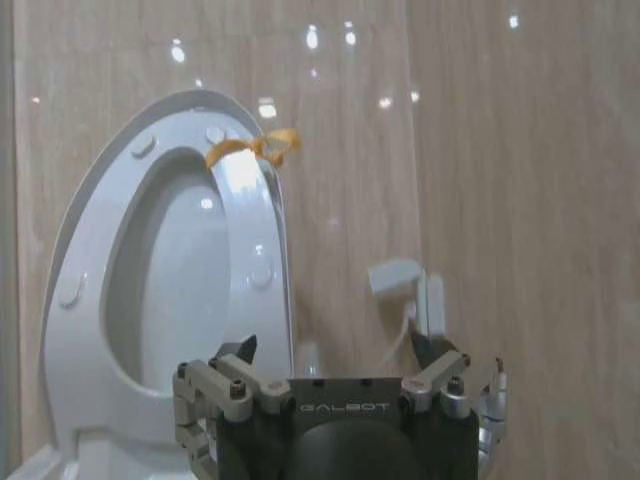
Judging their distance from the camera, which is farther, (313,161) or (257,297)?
(313,161)

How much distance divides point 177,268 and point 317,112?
18.53 inches

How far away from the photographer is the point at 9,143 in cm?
84.9

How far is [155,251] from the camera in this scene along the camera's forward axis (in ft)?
1.853

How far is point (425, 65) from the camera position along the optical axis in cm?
72.5

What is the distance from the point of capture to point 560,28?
1.034ft

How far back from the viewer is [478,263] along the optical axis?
50.4 cm

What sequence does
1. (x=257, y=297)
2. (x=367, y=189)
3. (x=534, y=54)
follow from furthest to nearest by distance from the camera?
(x=367, y=189) → (x=257, y=297) → (x=534, y=54)

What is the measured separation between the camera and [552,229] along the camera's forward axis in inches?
13.13

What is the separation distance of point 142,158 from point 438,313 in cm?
59.4

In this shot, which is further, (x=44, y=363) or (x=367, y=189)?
(x=367, y=189)

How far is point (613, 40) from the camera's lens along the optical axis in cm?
25.8

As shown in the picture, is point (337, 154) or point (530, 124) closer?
point (530, 124)

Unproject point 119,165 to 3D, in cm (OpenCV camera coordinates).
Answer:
(-35.0, -10.7, 54.8)

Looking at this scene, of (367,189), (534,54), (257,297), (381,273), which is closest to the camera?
(534,54)

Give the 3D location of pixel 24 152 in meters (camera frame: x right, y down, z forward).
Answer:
(-0.823, -0.199, 0.879)

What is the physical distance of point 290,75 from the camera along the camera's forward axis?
2.801 feet

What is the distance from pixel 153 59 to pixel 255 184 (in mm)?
608

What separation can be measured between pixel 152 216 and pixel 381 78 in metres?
0.600

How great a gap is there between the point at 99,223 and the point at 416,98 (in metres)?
0.697

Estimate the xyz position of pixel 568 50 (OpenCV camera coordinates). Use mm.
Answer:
(229, -141, 305)

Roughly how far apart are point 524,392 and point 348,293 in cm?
46.8

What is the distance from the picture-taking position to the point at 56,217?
2.841ft
